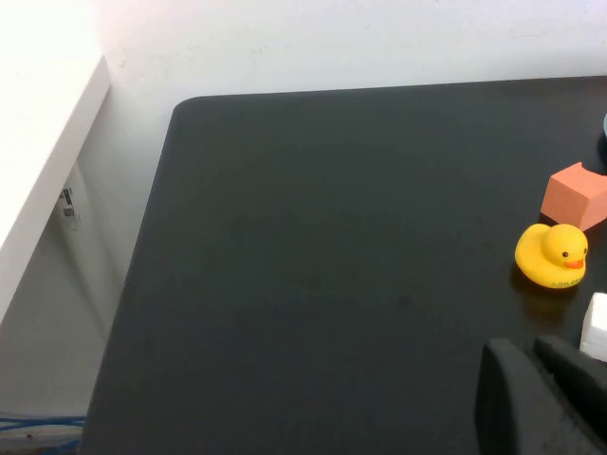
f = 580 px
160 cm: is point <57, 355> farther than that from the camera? No
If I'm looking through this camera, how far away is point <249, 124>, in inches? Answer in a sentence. The distance between the lens and point <249, 124> is 25.9 in.
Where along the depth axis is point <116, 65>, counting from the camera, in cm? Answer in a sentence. Point <116, 65> sits 68.6 cm from the camera.
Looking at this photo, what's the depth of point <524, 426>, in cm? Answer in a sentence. From where the picture was taken, point <524, 426> is about 8.3 cm away.
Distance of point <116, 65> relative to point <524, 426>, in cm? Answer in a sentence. The distance from point <524, 426> to point <116, 65> is 69.2 cm.
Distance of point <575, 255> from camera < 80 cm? Yes
